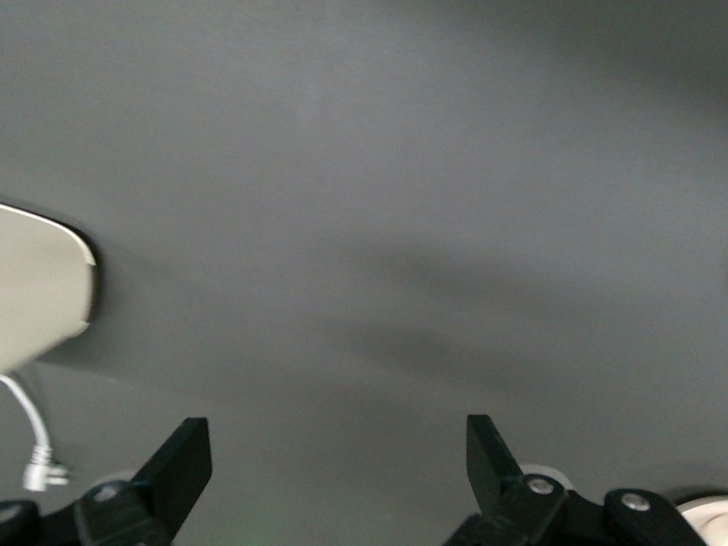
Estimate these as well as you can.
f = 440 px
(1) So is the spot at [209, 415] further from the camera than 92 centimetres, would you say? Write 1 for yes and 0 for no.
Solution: 0
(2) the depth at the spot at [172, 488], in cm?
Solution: 12.3 centimetres
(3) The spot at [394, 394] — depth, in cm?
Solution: 52.0 centimetres
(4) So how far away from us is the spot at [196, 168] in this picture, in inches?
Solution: 17.9 inches
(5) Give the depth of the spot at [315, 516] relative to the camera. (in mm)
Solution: 581 millimetres
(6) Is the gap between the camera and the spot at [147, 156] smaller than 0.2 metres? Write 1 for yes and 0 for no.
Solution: 0
